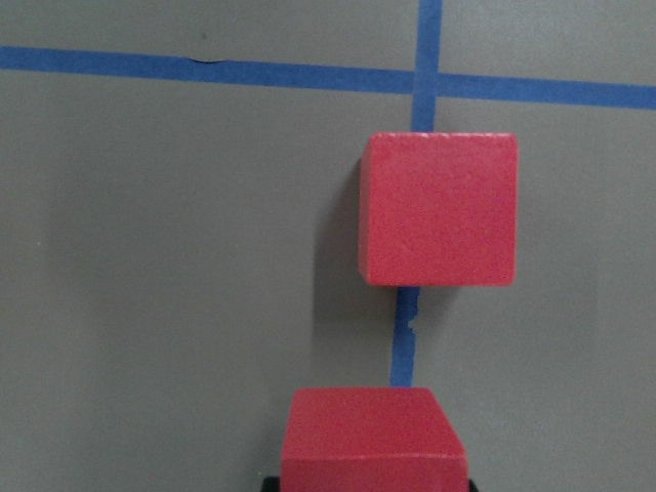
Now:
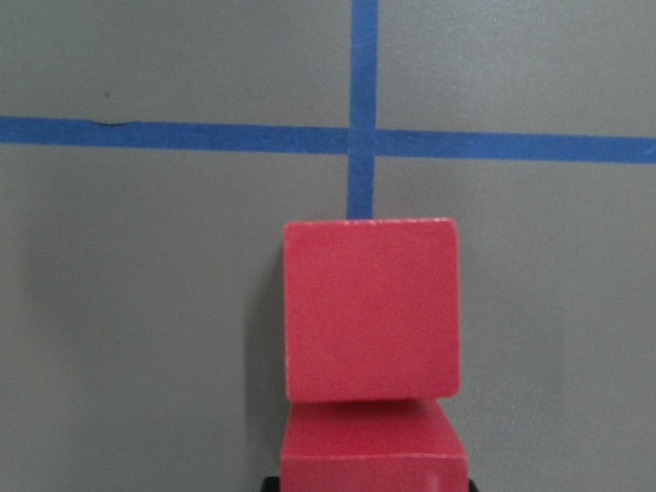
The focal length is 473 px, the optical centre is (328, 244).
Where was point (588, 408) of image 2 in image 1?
[618, 328]
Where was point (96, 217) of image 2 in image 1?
[190, 143]
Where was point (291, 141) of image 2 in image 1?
[363, 82]
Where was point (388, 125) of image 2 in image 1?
[449, 70]
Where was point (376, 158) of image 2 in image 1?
[437, 98]
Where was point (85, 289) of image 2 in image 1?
[178, 205]
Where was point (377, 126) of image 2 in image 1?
[439, 70]
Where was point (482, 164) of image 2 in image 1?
[531, 107]
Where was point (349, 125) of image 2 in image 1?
[414, 69]
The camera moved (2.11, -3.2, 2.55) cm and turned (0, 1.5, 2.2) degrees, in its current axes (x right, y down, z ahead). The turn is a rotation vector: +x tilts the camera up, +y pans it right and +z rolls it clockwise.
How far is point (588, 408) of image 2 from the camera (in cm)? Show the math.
In image 1: (618, 328)
Lens distortion: small
Without the rotation = (618, 328) rotated by (0, -1.5, -2.2) degrees = (604, 316)
Parallax in y = 316 - 408 = -92 px
Pixels from centre = 316 - 244 = 72 px
Depth = (focal length · move down - pixels from centre · move ahead) / parallax = (473 · (-3.2) - 72 · 2.55) / (-92) = (-1513.6 - 183.6) / (-92) = -1697.2 / (-92) = 18.4 cm
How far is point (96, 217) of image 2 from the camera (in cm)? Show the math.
In image 1: (190, 143)
Lens distortion: small
Without the rotation = (190, 143) rotated by (0, -1.5, -2.2) degrees = (173, 148)
Parallax in x = 173 - 96 = 77 px
Pixels from centre = 173 - 328 = -155 px
Depth = (focal length · move right - pixels from centre · move ahead) / parallax = (473 · 2.11 - (-155) · 2.55) / 77 = (998.03 - (-395.25)) / 77 = 1393.28 / 77 = 18.1 cm
